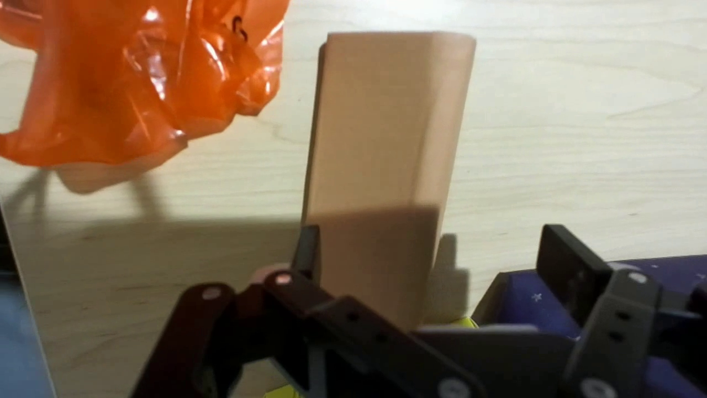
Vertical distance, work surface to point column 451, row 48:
61 millimeters
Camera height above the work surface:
206 millimeters
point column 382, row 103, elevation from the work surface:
43 millimeters
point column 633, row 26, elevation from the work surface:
0 millimeters
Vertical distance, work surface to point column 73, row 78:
45 millimeters
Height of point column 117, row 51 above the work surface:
33 millimeters
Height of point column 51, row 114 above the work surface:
57 millimeters
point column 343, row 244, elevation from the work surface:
35 millimeters
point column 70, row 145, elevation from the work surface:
55 millimeters
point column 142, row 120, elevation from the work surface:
31 millimeters
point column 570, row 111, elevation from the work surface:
0 millimeters
